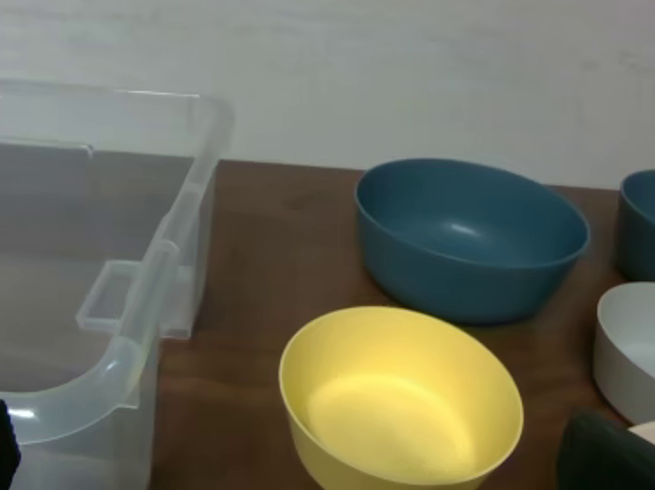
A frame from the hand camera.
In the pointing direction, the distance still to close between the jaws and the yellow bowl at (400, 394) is 0.193 m.
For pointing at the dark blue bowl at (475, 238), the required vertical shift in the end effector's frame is down.
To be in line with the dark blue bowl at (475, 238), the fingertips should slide 0.168 m right.
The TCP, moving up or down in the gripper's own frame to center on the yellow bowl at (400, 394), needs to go 0.146 m down.
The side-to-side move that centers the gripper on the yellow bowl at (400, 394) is 0.070 m right.
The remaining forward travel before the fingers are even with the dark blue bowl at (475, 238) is 0.375 m.
